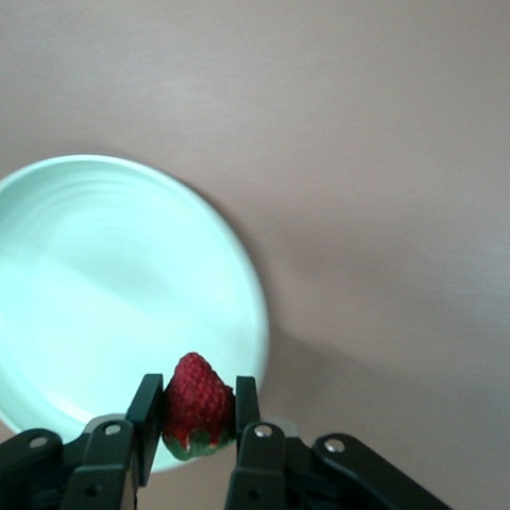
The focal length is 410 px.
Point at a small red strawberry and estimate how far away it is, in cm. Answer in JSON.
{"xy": [197, 397], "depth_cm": 14.3}
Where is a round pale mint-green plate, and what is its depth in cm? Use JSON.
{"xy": [40, 266], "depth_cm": 26.7}
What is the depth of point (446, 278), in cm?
22.9
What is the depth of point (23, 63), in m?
0.245
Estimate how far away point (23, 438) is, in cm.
11.1
